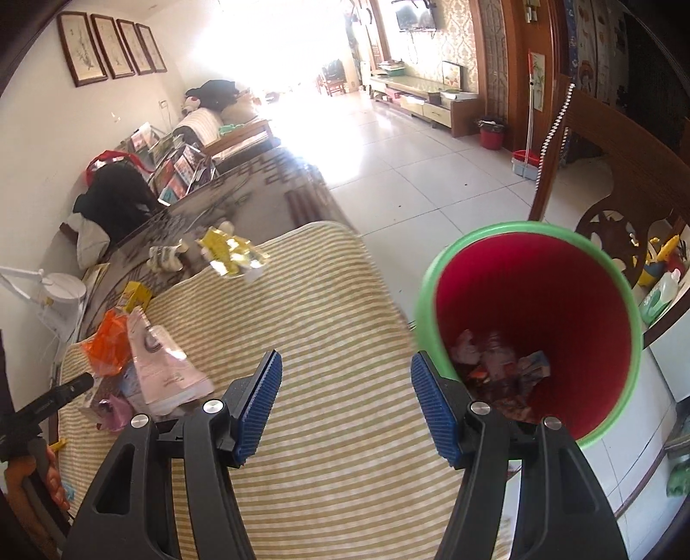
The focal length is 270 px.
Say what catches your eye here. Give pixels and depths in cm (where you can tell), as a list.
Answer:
- patterned table [242,203]: 49.7 cm
- white desk lamp [61,293]
- pink pouch [166,371]: 22.6 cm
- cloth [337,310]: 28.9 cm
- yellow foil wrapper [231,254]: 32.3 cm
- wooden chair [621,181]

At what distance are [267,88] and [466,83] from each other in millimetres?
3664

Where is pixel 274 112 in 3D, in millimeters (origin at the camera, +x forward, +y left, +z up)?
(3608, 1187, 2995)

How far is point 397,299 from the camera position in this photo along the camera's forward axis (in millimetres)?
1156

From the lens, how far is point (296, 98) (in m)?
3.92

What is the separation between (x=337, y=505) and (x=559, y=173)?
2404 millimetres

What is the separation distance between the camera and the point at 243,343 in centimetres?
29.1

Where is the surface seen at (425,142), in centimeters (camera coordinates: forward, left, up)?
(202.5, -71.4, 132.2)

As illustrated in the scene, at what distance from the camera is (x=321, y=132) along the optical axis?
266.1cm

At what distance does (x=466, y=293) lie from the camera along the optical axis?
285mm

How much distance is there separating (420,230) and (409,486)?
4.427 ft

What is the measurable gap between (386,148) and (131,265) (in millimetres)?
2157

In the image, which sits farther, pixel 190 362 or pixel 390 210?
pixel 390 210

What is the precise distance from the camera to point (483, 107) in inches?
68.24

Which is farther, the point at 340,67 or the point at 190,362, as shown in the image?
the point at 340,67

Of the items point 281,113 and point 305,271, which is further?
point 281,113

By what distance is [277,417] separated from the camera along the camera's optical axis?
23.1 cm

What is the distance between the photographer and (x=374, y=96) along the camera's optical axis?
3009 mm
